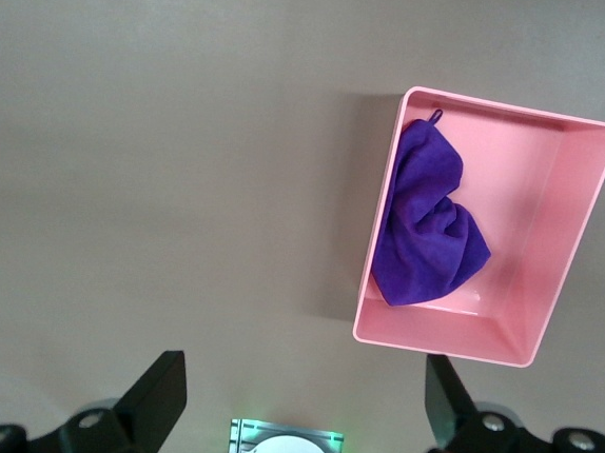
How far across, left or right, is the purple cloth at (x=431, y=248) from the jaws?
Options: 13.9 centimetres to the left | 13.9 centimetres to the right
13.9 centimetres to the right
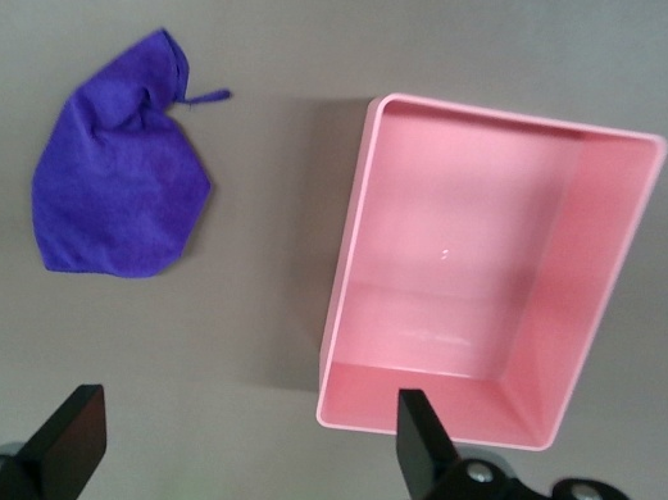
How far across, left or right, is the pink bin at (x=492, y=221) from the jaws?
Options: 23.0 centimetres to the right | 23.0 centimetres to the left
23.0 centimetres to the right
